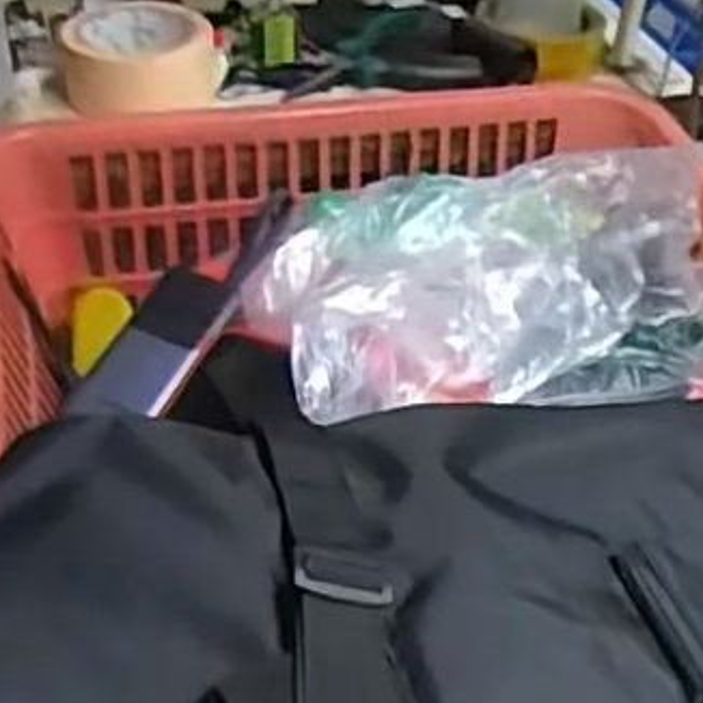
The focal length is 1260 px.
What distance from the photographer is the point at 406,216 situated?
79.9 cm

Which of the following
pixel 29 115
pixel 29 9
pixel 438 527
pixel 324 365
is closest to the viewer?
pixel 438 527

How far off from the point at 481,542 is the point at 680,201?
1.082 feet

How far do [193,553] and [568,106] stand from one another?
48.8 cm

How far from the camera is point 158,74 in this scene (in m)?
0.830

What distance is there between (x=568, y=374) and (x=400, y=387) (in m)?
0.096

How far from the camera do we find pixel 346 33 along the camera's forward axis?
94.7 centimetres

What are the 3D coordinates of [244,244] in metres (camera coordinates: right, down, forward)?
(-0.072, -0.072, 0.853)

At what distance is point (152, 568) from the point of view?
0.512 metres

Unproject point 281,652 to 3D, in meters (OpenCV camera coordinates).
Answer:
(-0.026, 0.112, 0.467)

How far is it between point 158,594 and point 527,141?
492 millimetres

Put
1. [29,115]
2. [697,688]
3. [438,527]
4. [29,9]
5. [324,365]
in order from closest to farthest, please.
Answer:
[697,688] → [438,527] → [324,365] → [29,115] → [29,9]

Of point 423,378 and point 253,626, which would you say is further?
point 423,378

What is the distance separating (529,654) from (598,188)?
39.1 centimetres

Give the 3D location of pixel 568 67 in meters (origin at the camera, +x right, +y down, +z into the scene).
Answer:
(0.153, -0.200, 0.895)

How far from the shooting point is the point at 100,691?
46.4cm

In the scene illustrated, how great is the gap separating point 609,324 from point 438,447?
189mm

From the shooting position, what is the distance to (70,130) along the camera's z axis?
814mm

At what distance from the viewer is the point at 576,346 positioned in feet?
2.296

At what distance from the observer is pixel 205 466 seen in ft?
1.837

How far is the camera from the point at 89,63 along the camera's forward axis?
32.32 inches

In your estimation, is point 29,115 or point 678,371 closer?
point 678,371
